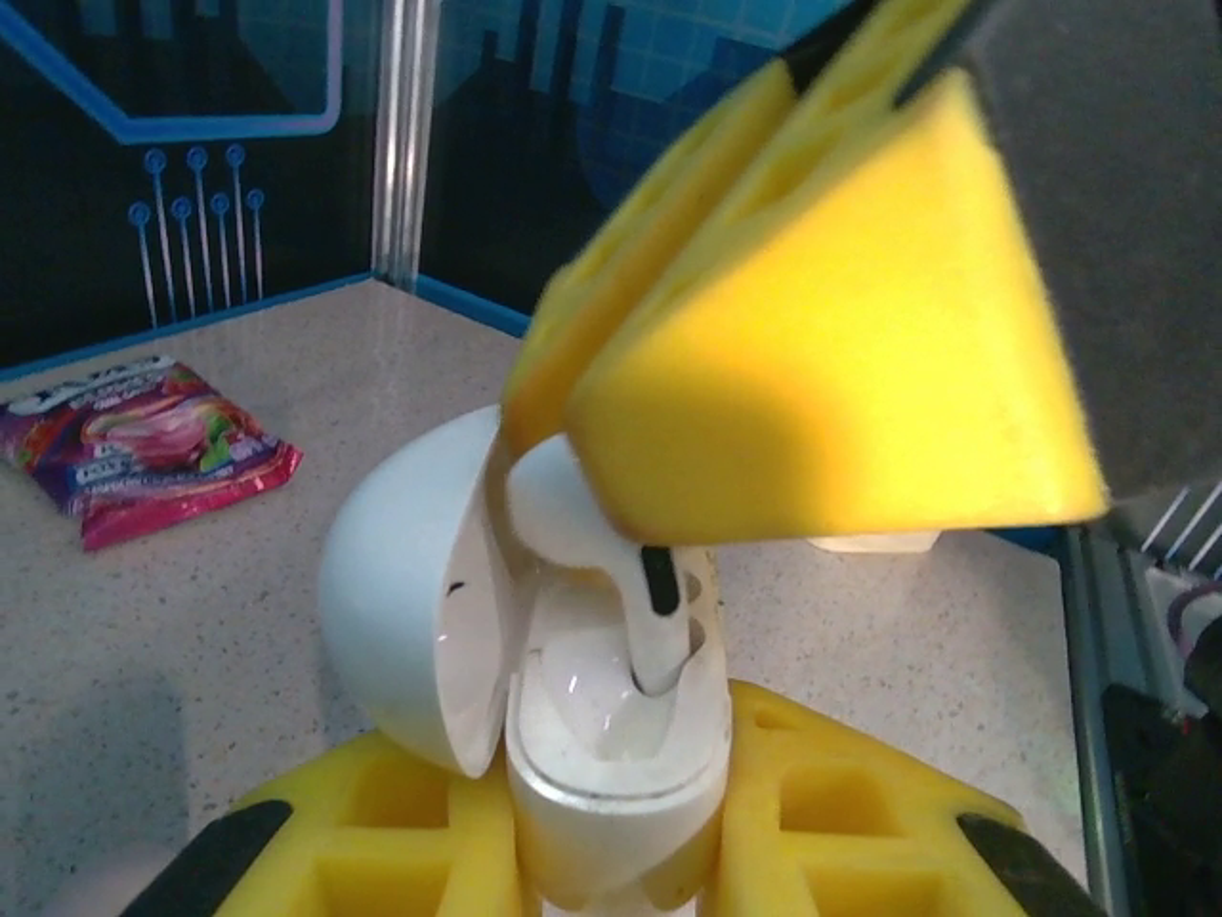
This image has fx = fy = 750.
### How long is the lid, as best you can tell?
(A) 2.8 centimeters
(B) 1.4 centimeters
(A)

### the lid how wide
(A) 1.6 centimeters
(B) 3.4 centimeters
(A)

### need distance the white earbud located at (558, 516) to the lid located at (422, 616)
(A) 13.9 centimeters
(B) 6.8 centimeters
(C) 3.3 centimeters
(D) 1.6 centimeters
(D)

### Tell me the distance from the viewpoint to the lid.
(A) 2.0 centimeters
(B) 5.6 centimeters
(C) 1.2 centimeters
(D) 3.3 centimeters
(B)

